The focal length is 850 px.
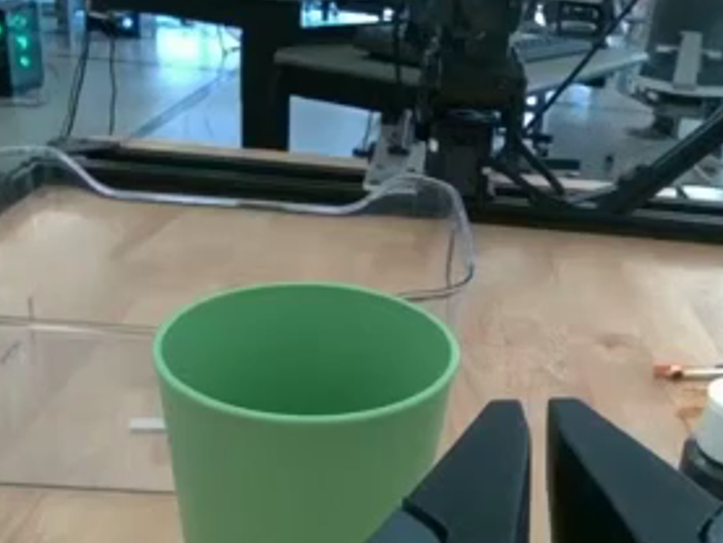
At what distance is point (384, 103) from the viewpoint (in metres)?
1.080

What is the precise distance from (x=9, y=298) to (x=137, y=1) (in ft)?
2.710

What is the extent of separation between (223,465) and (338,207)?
0.534 meters

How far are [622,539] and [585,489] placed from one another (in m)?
0.011

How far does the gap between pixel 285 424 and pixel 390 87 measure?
2.950ft

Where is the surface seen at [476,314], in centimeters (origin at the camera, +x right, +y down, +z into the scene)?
(7.8, 2.9, 56.5)

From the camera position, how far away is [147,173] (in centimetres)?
77.4

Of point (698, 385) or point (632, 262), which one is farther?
point (632, 262)

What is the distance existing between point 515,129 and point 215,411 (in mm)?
570

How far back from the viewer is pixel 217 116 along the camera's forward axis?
362.6 centimetres

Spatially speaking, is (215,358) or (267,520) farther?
(215,358)

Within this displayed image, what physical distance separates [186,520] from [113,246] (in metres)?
0.440

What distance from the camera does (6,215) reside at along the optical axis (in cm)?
69.8

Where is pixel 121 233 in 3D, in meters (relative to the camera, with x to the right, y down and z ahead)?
(-0.183, -0.029, 0.675)

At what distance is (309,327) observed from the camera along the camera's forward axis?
0.914 feet

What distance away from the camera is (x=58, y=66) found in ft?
16.830

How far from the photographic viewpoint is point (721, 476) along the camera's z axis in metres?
0.272

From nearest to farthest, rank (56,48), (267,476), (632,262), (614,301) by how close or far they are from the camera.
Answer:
(267,476), (614,301), (632,262), (56,48)

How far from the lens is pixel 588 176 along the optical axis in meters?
0.840

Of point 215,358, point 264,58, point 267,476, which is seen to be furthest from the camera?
point 264,58

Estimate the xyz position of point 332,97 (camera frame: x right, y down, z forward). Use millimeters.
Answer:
(-35, -229, 1130)

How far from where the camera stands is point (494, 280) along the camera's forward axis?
2.036ft

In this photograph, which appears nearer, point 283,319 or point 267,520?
point 267,520
